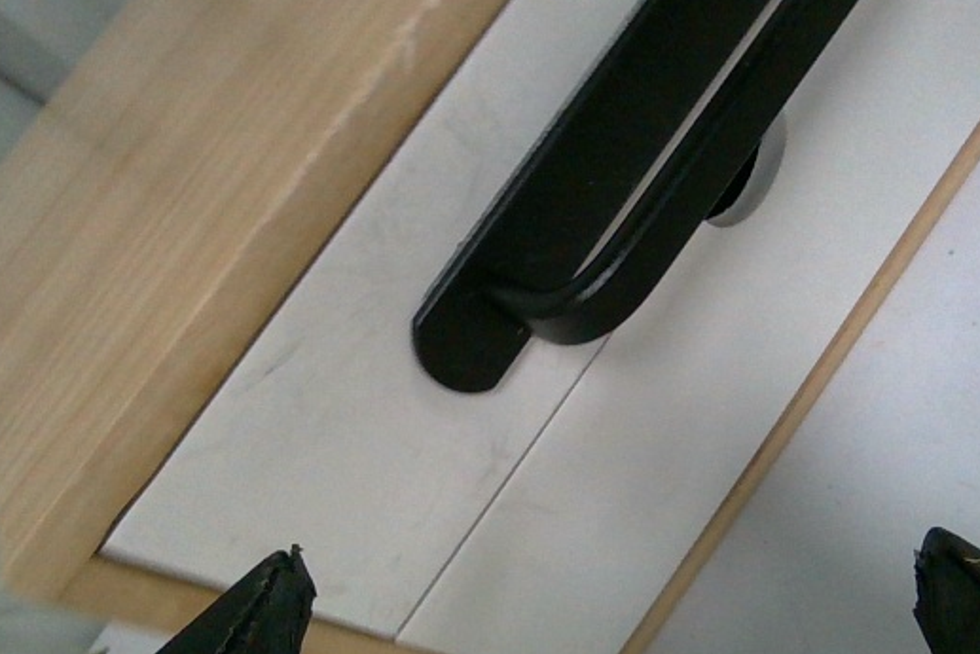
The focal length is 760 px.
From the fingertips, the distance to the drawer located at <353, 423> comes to 7 centimetres.
